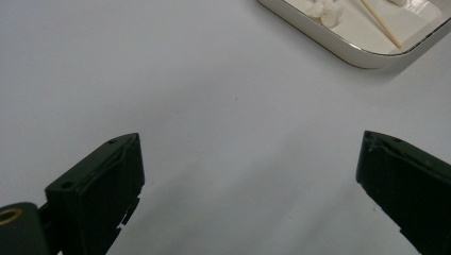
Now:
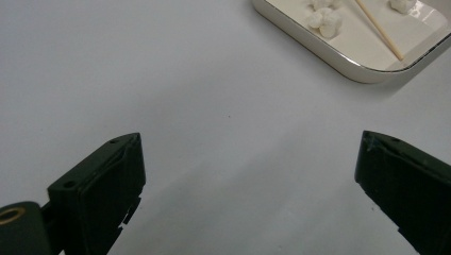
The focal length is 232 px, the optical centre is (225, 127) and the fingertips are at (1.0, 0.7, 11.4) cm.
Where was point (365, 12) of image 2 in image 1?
[363, 3]
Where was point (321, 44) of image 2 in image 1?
[323, 30]
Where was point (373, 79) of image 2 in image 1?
[375, 63]
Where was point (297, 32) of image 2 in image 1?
[299, 20]
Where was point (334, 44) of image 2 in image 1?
[336, 31]
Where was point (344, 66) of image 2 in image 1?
[345, 51]
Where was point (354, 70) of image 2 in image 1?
[356, 55]
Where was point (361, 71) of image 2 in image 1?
[362, 56]
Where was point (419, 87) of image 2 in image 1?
[418, 72]
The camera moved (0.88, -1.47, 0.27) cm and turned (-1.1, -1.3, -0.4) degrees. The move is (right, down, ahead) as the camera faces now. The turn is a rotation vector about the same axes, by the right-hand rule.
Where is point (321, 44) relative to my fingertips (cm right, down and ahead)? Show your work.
In image 1: (323, 30)
Lens distortion: small
With the camera's turn undone = (323, 30) rotated by (1.1, 1.3, 0.4) degrees = (331, 24)
Parallax in y = 24 - 44 = -20 px
Pixels from centre = 24 - 127 = -103 px
Depth = (focal length * move down - pixels from centre * move ahead) / parallax = (232 * (-1.47) - (-103) * 0.27) / (-20) = (-341.04 - (-27.81)) / (-20) = -313.23 / (-20) = 15.7 cm
Right of the camera = (x - centre x) * depth / focal length = (321 - 225) * 15.7 / 232 = 6.5 cm
Down from the camera = (y - centre y) * depth / focal length = (44 - 127) * 15.7 / 232 = -5.6 cm
Offset = (right, down, depth) - fingertips = (6.5, -5.6, 15.7) - (1.0, 0.7, 11.4) = (5.5, -6.3, 4.3) cm
Between the fingers? no
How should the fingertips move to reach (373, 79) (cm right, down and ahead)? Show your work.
In image 1: (375, 63)
Lens distortion: small
With the camera's turn undone = (375, 63) rotated by (1.1, 1.3, 0.4) degrees = (384, 58)
Parallax in y = 58 - 79 = -21 px
Pixels from centre = 58 - 127 = -69 px
Depth = (focal length * move down - pixels from centre * move ahead) / parallax = (232 * (-1.47) - (-69) * 0.27) / (-21) = (-341.04 - (-18.63)) / (-21) = -322.41 / (-21) = 15.4 cm
Right of the camera = (x - centre x) * depth / focal length = (373 - 225) * 15.4 / 232 = 9.8 cm
Down from the camera = (y - centre y) * depth / focal length = (79 - 127) * 15.4 / 232 = -3.2 cm
Offset = (right, down, depth) - fingertips = (9.8, -3.2, 15.4) - (1.0, 0.7, 11.4) = (8.8, -3.9, 4.0) cm
Between the fingers? no
